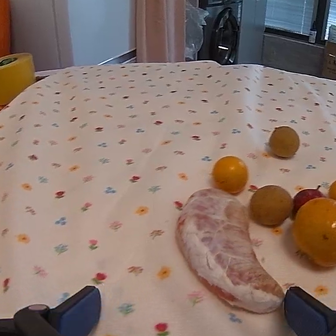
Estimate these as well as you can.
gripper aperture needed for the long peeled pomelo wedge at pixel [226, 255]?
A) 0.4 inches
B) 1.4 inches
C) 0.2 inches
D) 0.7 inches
B)
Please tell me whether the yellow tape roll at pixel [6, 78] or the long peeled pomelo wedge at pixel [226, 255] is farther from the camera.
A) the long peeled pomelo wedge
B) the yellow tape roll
B)
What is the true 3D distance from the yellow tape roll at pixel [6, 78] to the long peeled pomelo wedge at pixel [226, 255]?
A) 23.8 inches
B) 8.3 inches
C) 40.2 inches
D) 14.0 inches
D)
